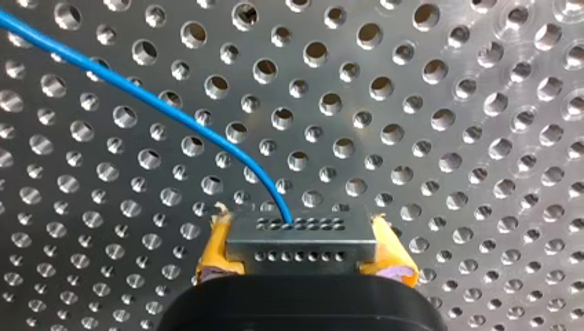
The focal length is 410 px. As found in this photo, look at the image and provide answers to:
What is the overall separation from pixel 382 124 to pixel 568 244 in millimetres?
111

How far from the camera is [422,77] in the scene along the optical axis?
0.514ft

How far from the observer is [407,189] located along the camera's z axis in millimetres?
182

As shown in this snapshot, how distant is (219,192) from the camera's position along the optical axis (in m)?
0.18

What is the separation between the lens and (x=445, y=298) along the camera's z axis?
214mm

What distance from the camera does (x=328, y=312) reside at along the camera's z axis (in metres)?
0.08

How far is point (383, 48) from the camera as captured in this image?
152 millimetres

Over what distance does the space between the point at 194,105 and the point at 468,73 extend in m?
0.10

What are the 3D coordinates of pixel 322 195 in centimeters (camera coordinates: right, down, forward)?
(1.3, 0.8, 18.4)

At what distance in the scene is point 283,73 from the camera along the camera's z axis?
0.16 meters

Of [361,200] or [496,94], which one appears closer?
[496,94]

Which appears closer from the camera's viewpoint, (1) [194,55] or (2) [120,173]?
(1) [194,55]

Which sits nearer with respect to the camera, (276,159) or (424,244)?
(276,159)

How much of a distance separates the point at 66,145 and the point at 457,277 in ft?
0.62

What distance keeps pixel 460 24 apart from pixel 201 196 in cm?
12.4

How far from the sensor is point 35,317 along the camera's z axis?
0.23m

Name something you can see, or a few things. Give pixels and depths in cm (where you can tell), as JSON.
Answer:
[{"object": "blue cable", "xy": [172, 112]}, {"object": "grey metal connector block", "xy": [300, 233], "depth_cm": 11.5}]

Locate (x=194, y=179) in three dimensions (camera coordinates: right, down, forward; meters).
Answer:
(-0.043, 0.001, 0.181)
